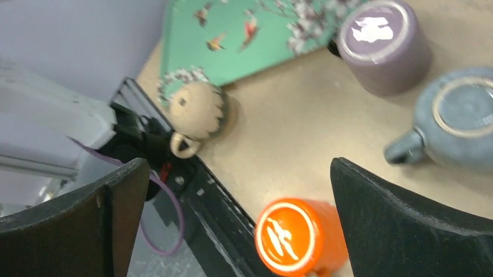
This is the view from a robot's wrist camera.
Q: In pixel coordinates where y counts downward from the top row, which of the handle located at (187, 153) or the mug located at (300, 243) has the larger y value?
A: The mug.
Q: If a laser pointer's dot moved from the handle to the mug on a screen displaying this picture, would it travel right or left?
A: Right.
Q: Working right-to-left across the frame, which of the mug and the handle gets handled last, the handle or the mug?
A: The handle.
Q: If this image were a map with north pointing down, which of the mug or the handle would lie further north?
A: The mug.
